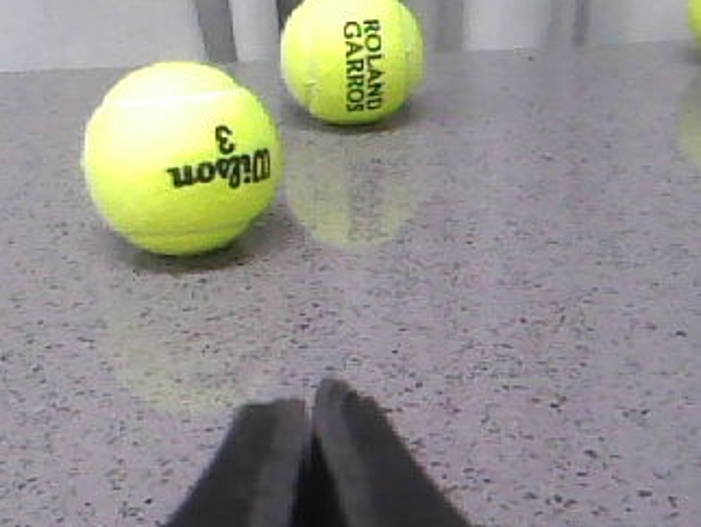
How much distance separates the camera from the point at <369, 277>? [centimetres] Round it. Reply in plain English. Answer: The estimated depth of the point at <369, 277> from the camera is 36 centimetres.
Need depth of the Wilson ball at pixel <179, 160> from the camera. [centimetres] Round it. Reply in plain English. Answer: The distance from the camera to the Wilson ball at pixel <179, 160> is 34 centimetres.
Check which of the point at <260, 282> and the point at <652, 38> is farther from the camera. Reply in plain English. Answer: Between the point at <652, 38> and the point at <260, 282>, the one that lies farther from the camera is the point at <652, 38>.
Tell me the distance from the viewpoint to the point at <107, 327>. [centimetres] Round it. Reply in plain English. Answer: The point at <107, 327> sits 33 centimetres from the camera.
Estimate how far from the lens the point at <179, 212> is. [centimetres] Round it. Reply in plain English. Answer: The point at <179, 212> appears at a camera distance of 35 centimetres.
